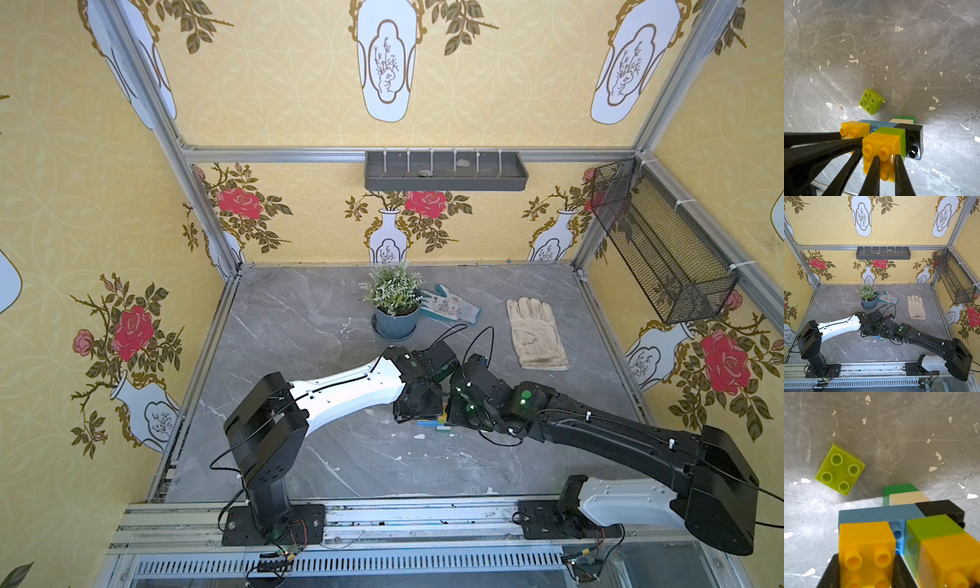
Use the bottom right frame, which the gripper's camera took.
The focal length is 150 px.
### Tell me how wide the loose lime lego near (840, 469) is. A rough figure will do.
~32 millimetres

### How far apart are the bare yellow brick near (865, 538) and the loose lime lego near (840, 469) in real space, point to point? A rough figure will do.
~60 millimetres

